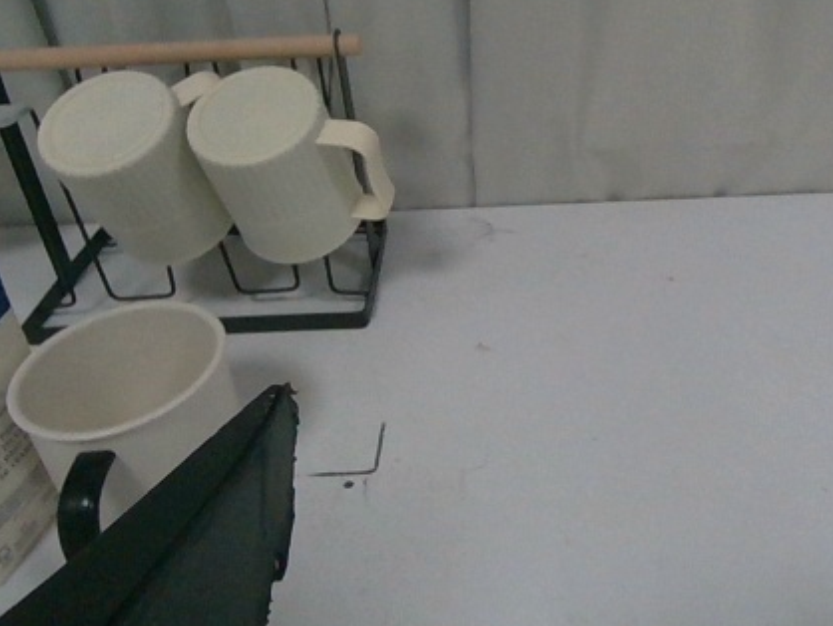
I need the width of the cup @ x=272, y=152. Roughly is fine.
8 cm
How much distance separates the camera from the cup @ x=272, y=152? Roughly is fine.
42 cm
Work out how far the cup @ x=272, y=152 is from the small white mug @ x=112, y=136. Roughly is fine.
9 cm
